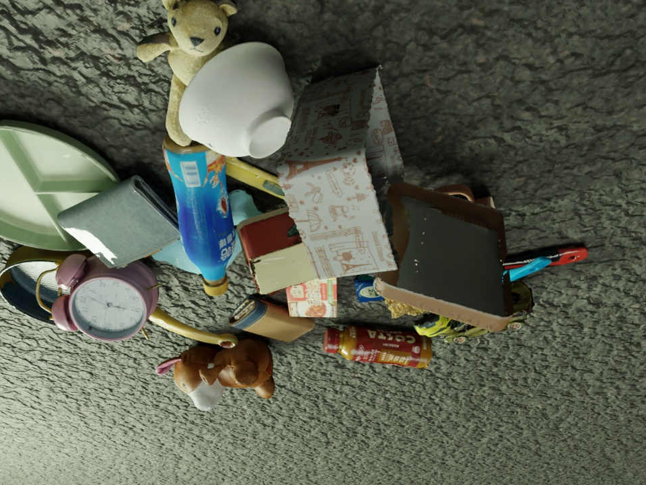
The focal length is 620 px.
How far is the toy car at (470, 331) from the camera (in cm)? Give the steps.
Edges: (447, 341), (531, 289)
True span: about 14.7 cm
Span in pixels = sqrt((531 - 447)^2 + (341 - 289)^2) = 99 px
Depth = focal length * true span / span in pixels = 620 * 14.7 / 99 = 92.1 cm
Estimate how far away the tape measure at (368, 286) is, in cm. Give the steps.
Edges: (356, 298), (383, 298)
True span: about 3.9 cm
Span in pixels = 383 - 356 = 27 px
Depth = focal length * true span / span in pixels = 620 * 3.9 / 27 = 89.6 cm
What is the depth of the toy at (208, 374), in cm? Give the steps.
Edges: (157, 374), (271, 351)
True span: about 20.3 cm
Span in pixels = sqrt((271 - 157)^2 + (374 - 351)^2) = 116 px
Depth = focal length * true span / span in pixels = 620 * 20.3 / 116 = 108.5 cm
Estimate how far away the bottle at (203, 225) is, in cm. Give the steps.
Edges: (190, 145), (220, 295)
True span: about 17.6 cm
Span in pixels = sqrt((220 - 190)^2 + (295 - 145)^2) = 153 px
Depth = focal length * true span / span in pixels = 620 * 17.6 / 153 = 71.3 cm
